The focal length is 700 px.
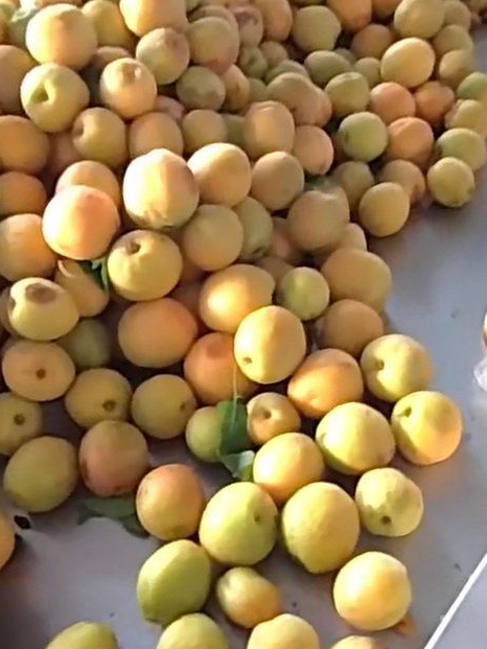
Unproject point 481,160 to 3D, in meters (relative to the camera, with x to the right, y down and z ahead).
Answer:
(0.213, -0.147, 0.622)

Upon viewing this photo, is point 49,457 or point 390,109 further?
point 390,109

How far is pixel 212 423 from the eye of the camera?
0.448 meters

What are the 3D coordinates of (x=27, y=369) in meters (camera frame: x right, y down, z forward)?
(-0.139, 0.029, 0.459)

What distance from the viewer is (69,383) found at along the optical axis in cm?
47.2

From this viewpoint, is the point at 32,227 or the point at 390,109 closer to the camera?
the point at 32,227

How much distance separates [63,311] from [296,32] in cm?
41.7

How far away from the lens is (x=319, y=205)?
51.9cm

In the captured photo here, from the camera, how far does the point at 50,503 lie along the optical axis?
0.442 metres

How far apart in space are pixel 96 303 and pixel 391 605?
27.4cm

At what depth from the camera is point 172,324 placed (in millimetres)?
487

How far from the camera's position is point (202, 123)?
551 mm

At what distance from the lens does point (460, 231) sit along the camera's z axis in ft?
2.001

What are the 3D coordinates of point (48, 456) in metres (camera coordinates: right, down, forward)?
(-0.122, 0.083, 0.444)

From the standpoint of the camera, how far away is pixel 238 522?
394 millimetres

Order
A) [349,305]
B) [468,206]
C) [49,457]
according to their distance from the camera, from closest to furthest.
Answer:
1. [49,457]
2. [349,305]
3. [468,206]

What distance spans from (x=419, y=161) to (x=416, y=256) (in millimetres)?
83

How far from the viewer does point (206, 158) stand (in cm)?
48.9

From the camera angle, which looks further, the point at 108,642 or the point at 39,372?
the point at 39,372

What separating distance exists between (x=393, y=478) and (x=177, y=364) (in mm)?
171

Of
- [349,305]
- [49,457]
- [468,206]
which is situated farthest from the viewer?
[468,206]

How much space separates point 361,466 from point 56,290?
223 millimetres

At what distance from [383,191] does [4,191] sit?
11.58 inches
